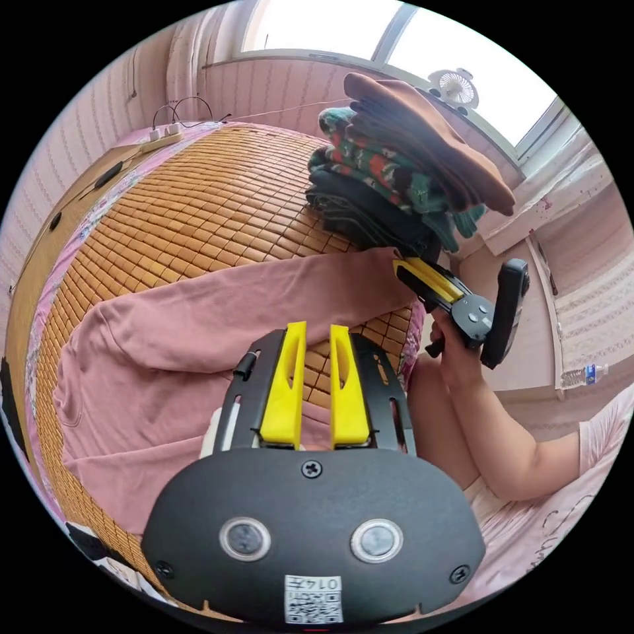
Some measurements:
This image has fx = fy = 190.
Of the two, pixel [176, 459] and pixel [403, 306], the one nearest the camera is pixel [176, 459].
Relative to the camera, pixel [422, 385] sits at a depth of 29 centimetres.
Judging by eye, pixel [264, 285] is 28 centimetres from the camera.
The camera sees pixel [230, 333] at a depth of 25 centimetres.
distance from pixel [176, 459] to pixel [283, 220] is roughly 44 centimetres
